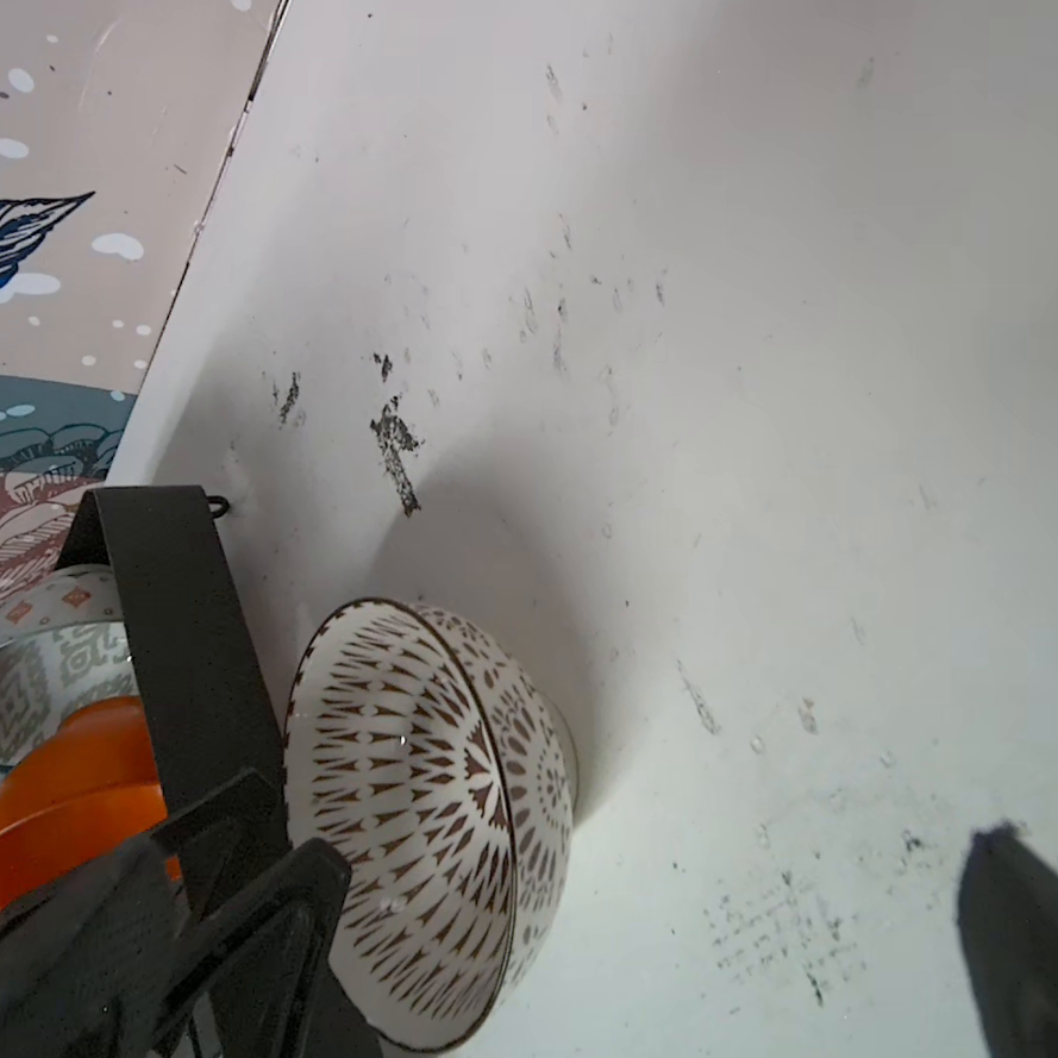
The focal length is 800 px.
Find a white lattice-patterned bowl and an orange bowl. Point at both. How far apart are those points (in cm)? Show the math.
White lattice-patterned bowl: pixel (431, 757), depth ~ 28.0 cm
Orange bowl: pixel (82, 796), depth ~ 31.9 cm
Difference across the image ~ 14.9 cm
Depth difference = 31.9 - 28.0 = 3.9 cm
Total distance = sqrt(difference across the image**2 + depth difference**2) = sqrt(14.9**2 + 3.9**2) = 15.4 cm
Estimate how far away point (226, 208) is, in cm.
44.8
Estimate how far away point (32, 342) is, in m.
0.519
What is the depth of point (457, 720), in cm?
27.5
